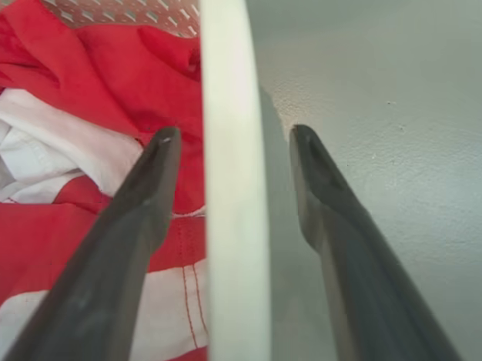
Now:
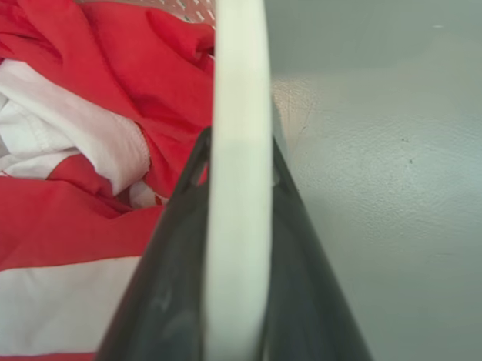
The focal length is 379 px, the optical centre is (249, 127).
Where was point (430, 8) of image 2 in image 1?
[386, 42]
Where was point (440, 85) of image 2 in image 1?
[408, 120]
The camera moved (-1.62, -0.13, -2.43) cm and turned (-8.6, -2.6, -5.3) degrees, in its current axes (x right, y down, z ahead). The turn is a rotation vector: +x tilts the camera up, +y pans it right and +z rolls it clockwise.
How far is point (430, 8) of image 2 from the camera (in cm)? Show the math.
In image 1: (386, 42)
Lens distortion: small
Corrected for the turn = (386, 42) rotated by (8.6, 2.6, 5.3) degrees = (423, -7)
Shift in y = -7 - 8 = -15 px
Pixels from centre = -7 - 127 = -134 px
Depth = (focal length · move down - pixels from centre · move ahead) / shift = (379 · (-0.13) - (-134) · (-2.43)) / (-15) = (-49.27 - 325.62) / (-15) = -374.89 / (-15) = 25.0 cm
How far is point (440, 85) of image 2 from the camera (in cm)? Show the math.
In image 1: (408, 120)
Lens distortion: small
Corrected for the turn = (408, 120) rotated by (8.6, 2.6, 5.3) degrees = (433, 78)
Shift in x = 433 - 440 = -7 px, too small to triangulate
Estimated depth ≈ 24.7 cm
